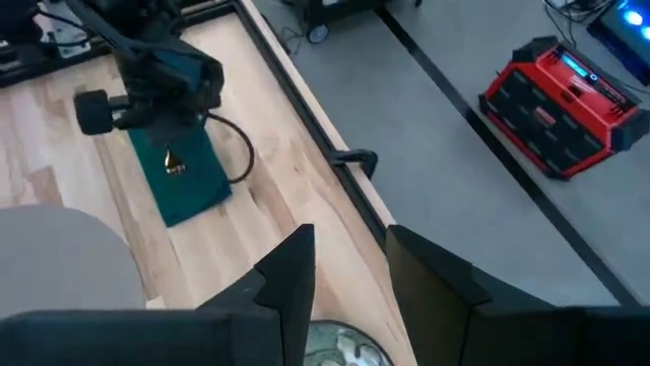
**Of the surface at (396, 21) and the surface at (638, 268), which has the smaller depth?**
Comparing the surface at (396, 21) and the surface at (638, 268), the smaller distance from the camera belongs to the surface at (638, 268).

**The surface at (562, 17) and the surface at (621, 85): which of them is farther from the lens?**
Between the surface at (562, 17) and the surface at (621, 85), the one lying at greater depth is the surface at (562, 17).

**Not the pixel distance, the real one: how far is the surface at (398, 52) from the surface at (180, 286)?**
The distance separating the surface at (398, 52) and the surface at (180, 286) is roughly 5.5 feet.

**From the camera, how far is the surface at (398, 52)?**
The range from the camera to the surface at (398, 52) is 5.8 feet.

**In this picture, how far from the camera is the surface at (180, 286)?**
In camera coordinates, the surface at (180, 286) has a depth of 1.6 feet.

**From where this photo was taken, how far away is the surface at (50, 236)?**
The camera is separated from the surface at (50, 236) by 1.6 feet.

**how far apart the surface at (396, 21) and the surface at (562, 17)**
The surface at (396, 21) and the surface at (562, 17) are 3.4 feet apart.

